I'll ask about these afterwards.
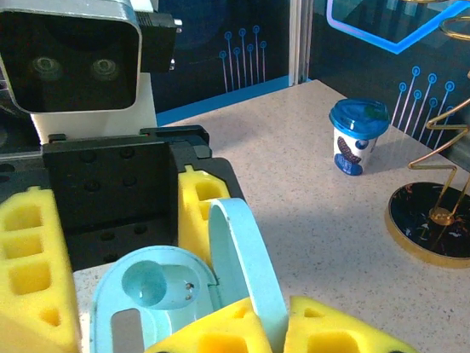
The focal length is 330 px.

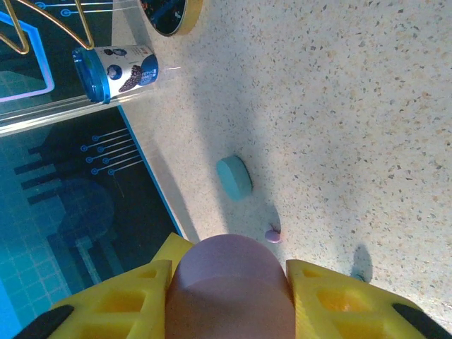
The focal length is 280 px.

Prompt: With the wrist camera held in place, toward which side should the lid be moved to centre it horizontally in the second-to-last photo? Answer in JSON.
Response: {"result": "left"}

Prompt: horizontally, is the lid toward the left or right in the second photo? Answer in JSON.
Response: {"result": "left"}

